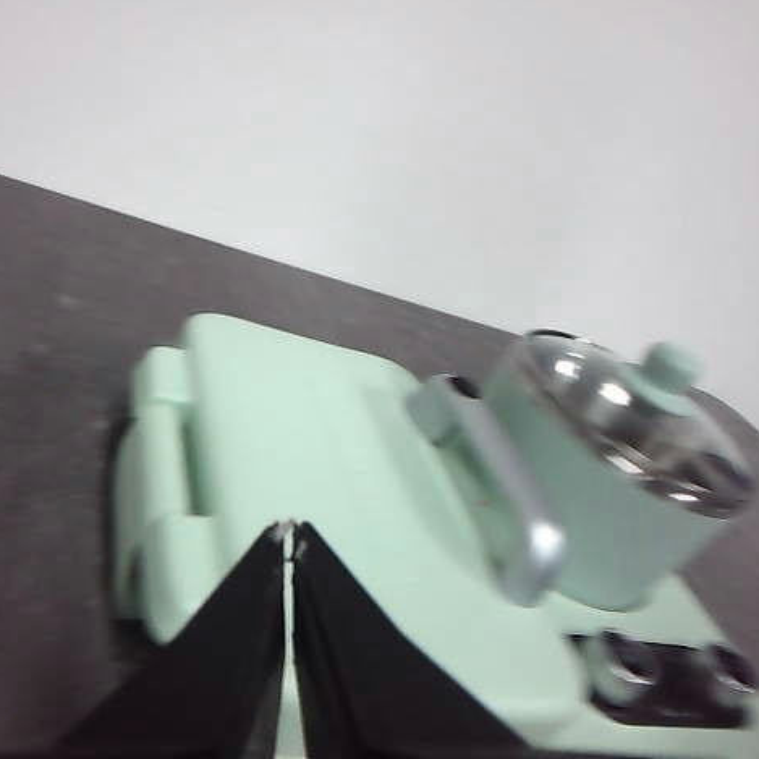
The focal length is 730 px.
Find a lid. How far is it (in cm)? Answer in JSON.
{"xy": [635, 411], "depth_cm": 42.8}
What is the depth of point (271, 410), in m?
0.382
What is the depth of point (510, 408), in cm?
42.7
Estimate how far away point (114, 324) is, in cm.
55.1
